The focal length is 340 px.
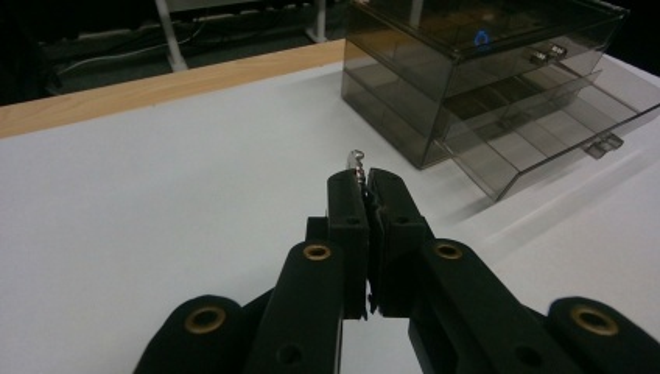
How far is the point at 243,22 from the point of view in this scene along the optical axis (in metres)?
1.998

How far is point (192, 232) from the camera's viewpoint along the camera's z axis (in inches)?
9.80

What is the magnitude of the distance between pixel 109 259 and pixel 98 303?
0.032 meters

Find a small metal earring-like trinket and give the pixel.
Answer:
[357,159]

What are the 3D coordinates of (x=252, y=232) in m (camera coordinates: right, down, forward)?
(-0.057, 0.034, 0.251)

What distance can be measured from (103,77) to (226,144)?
1627 millimetres

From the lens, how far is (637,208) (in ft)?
0.950

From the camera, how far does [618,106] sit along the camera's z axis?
34.1cm

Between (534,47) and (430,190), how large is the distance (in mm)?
143

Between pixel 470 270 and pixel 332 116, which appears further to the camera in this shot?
pixel 332 116

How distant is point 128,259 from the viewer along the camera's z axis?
0.760 ft

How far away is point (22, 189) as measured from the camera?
0.270m

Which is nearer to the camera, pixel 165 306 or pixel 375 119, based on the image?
pixel 165 306

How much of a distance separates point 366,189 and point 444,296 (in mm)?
51

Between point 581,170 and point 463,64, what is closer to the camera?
point 463,64

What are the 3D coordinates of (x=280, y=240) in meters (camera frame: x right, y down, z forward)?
(-0.036, 0.039, 0.248)

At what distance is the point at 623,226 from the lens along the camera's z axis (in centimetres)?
27.4

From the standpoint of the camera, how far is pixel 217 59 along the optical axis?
1.690 metres
